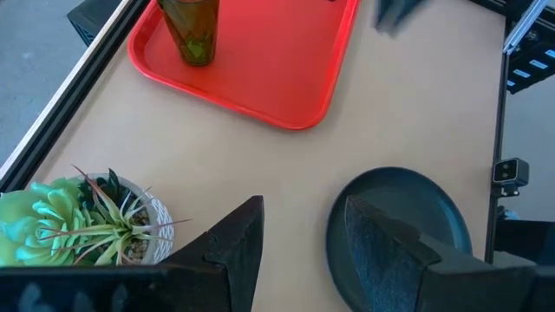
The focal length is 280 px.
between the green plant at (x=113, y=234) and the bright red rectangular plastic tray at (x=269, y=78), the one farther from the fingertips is the bright red rectangular plastic tray.
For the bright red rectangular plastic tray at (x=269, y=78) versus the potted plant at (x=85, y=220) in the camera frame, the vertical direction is up.
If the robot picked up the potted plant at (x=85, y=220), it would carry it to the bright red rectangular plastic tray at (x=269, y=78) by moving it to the right in the frame.
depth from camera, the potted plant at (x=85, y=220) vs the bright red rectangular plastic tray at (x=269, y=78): closer
